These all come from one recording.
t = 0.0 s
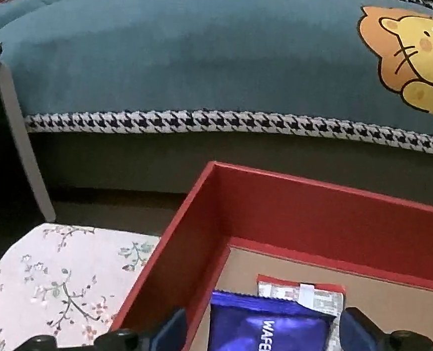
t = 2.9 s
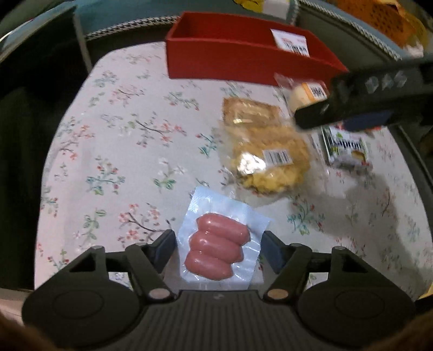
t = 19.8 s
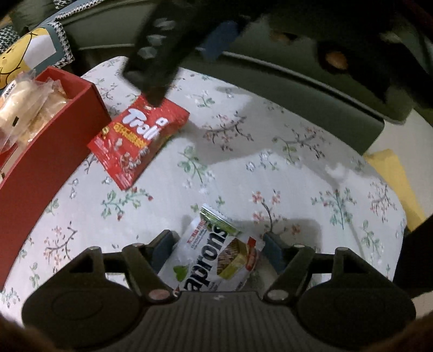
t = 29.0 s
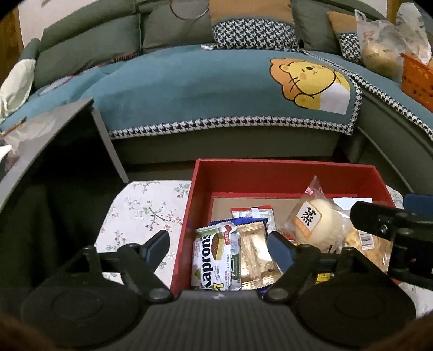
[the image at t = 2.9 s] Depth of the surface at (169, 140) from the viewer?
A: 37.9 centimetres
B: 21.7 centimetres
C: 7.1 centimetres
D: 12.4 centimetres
B
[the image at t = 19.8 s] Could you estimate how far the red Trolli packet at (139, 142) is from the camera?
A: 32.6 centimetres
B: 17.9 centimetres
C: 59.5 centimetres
B
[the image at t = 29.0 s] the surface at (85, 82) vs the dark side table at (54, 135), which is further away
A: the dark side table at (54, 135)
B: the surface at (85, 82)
B
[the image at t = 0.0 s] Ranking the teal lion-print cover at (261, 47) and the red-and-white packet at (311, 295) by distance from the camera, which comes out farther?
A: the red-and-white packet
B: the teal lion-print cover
B
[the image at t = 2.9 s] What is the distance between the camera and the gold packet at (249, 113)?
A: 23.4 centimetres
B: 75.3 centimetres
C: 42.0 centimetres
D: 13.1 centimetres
A
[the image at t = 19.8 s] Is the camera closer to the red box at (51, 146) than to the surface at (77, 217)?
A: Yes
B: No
A
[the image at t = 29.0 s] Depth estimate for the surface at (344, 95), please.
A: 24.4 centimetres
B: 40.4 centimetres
B
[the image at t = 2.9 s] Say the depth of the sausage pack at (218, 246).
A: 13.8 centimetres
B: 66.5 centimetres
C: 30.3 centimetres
A
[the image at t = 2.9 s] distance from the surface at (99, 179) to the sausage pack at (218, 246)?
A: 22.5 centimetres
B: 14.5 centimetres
B
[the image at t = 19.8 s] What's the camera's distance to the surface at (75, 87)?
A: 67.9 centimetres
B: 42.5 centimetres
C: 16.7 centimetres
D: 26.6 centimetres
C
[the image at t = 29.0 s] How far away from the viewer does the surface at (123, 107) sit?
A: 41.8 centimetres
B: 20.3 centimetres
A
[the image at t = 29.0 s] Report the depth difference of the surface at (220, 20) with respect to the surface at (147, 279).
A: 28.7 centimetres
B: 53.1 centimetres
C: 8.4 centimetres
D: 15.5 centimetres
B
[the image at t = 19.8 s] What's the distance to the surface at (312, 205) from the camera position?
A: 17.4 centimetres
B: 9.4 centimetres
A
